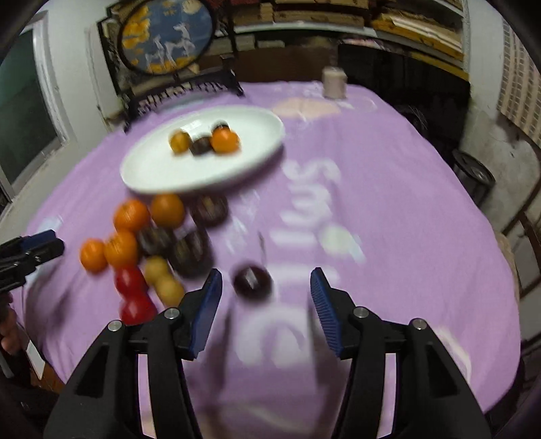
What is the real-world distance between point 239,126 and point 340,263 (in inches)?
11.62

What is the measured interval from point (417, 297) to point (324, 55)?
1.285m

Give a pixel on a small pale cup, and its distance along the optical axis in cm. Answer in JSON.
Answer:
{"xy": [334, 82], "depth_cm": 43.8}

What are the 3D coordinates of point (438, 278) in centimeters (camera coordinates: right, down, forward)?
(15.2, 5.2, 13.3)

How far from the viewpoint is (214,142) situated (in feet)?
0.894

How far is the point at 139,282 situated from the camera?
0.478 ft

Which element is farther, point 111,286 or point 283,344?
point 111,286

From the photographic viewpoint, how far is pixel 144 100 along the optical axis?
49.9 cm

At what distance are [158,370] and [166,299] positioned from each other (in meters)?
0.103

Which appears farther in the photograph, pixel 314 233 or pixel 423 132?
pixel 423 132

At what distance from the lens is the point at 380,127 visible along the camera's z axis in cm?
33.0

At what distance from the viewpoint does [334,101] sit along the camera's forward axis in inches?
17.84

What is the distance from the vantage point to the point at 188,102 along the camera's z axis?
0.570 m

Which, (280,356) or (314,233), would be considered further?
(314,233)

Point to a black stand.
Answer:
(166, 36)

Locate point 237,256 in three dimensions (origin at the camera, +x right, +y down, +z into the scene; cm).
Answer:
(-2.6, 3.2, 17.9)

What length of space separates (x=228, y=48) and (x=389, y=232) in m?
1.395

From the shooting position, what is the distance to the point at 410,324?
6.3 cm

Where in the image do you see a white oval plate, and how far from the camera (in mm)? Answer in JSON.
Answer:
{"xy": [152, 168], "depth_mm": 286}

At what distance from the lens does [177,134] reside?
0.934ft
